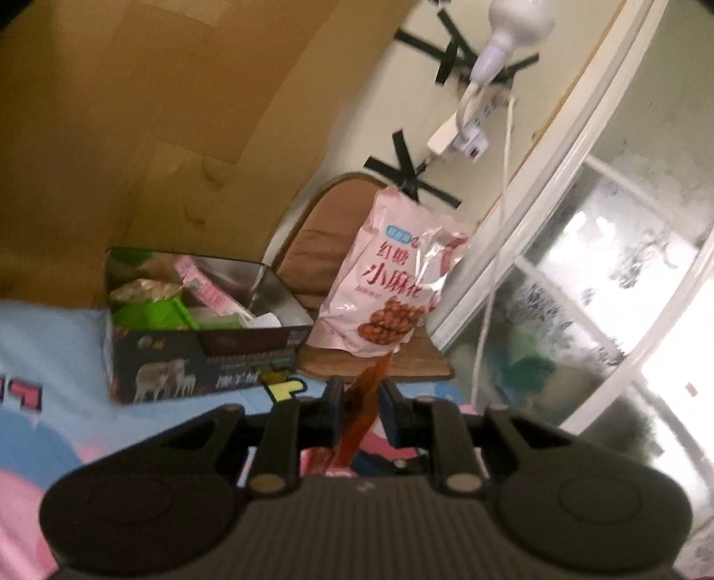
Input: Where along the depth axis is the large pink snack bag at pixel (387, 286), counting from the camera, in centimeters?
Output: 41.5 cm
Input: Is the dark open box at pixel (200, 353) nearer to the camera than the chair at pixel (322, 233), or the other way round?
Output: The dark open box
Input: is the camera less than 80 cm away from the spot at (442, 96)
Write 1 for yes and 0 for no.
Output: 1
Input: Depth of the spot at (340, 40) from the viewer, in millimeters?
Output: 252 mm
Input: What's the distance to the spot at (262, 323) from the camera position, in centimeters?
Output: 35.2 cm
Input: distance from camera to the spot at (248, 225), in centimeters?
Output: 36.5 cm
